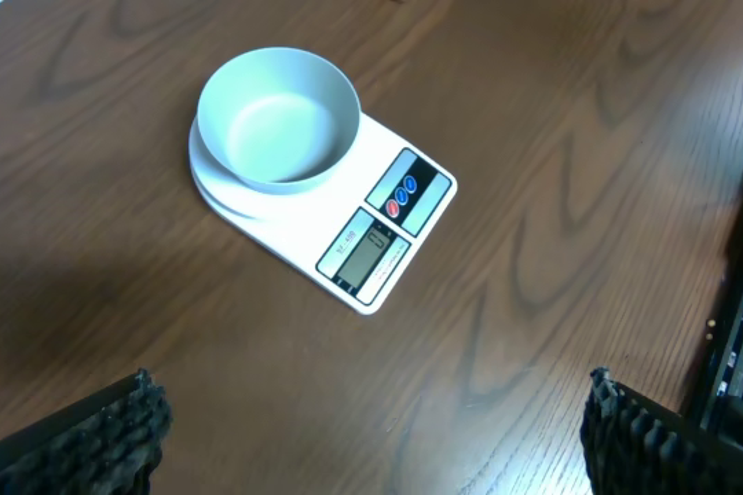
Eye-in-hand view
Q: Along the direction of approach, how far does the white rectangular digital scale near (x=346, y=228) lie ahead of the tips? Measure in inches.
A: 10.8 inches.
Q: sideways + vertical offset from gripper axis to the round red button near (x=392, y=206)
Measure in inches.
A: Move the gripper 0.5 inches right and 2.7 inches down.
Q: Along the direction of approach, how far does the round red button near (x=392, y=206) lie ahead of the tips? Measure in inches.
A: 11.6 inches.
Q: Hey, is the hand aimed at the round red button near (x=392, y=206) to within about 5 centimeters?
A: No
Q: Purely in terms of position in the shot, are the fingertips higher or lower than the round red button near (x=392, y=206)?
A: The fingertips are lower in the shot.
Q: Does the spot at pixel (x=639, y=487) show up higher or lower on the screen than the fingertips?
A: In the picture, the spot at pixel (x=639, y=487) appears lower than the fingertips.
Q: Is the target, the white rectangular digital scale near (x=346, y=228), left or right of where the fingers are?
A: Confirmed: left.
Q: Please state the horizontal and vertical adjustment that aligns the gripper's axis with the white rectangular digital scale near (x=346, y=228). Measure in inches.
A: Go 1.1 inches left and 3.1 inches down.
